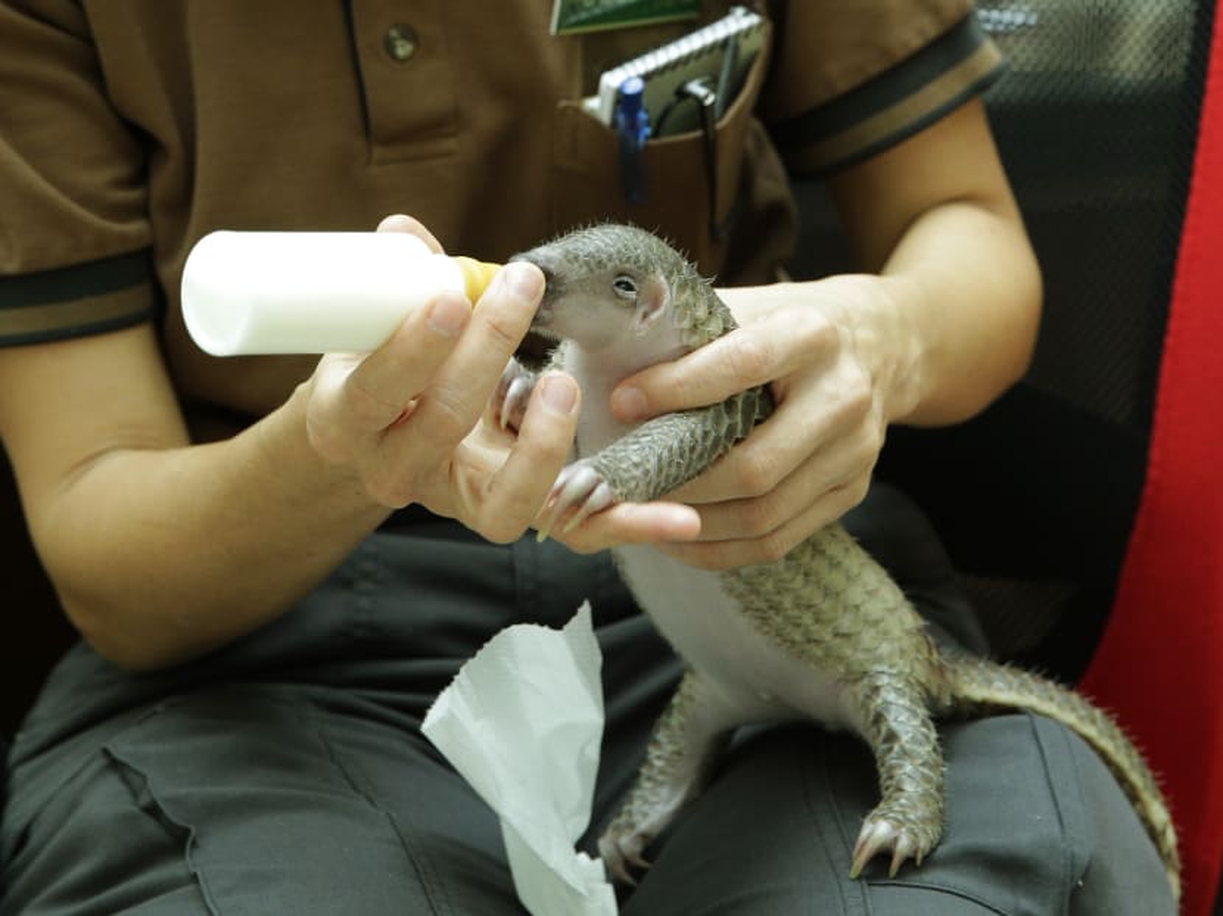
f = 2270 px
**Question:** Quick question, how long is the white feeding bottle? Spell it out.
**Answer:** one hundred eight millimetres

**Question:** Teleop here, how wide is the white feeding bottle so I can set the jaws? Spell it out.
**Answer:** forty-one millimetres

